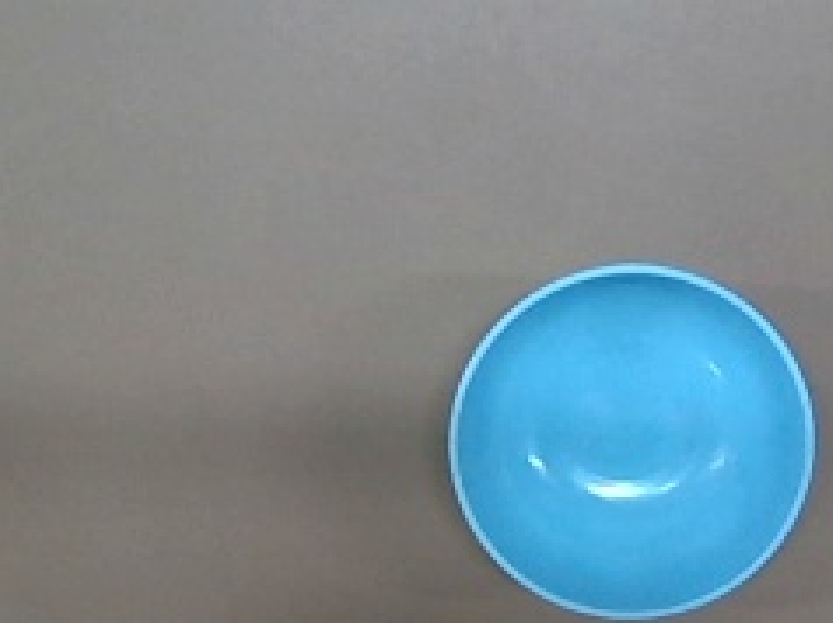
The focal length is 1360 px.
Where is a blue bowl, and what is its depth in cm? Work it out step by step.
Location: (631, 432)
Edge pixels: (449, 442), (813, 442)
Apparent size = 813 - 449 = 364 px
Real size ≈ 14.0 cm
Depth = focal length * real size / apparent size = 1360 * 14.0 / 364 = 52.3 cm
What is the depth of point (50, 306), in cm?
54.7
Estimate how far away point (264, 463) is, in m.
0.56
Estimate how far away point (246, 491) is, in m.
0.56
